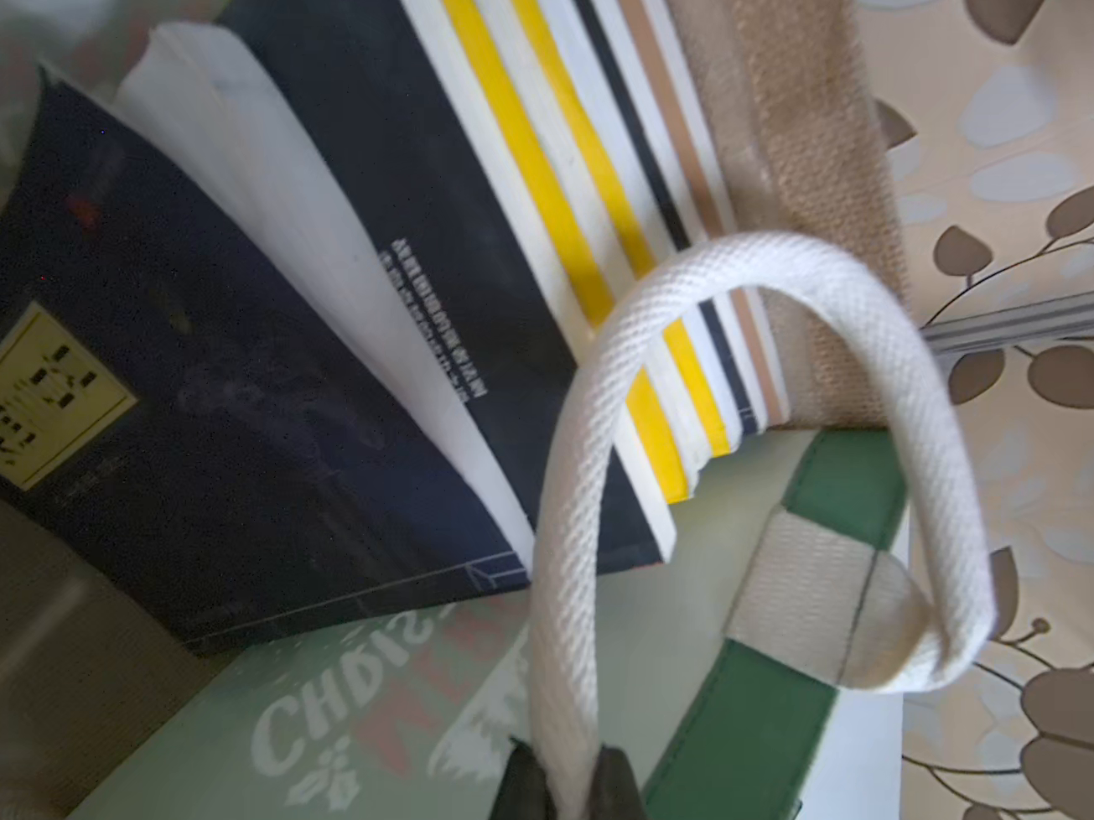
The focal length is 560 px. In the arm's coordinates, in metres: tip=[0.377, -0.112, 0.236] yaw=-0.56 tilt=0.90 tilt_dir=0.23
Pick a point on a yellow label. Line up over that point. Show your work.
Yellow label: pixel (36, 400)
Where the gripper would land: (311, 653)
Error right in the image ≈ -0.077 m
Error up in the image ≈ 0.076 m
Image right, in the arm's axes = (cos(yaw), sin(yaw)) = (cos(-0.56), sin(-0.56)) = (0.847, -0.531)
Image up, in the arm's axes = (-sin(yaw), cos(yaw)) = (0.531, 0.847)
Move = error right · image right + error up · image up = -0.077 · (0.847, -0.531) + 0.076 · (0.531, 0.847) = (-0.025, 0.105) m
Goal = tip + move = (0.377, -0.112) + (-0.025, 0.105) = (0.352, -0.007) m
Distance to move = √((-0.025)² + 0.105²) = 0.108 m
Lined up before the move (within 0.02 m)? 0.108 ≥ 0.02, so no
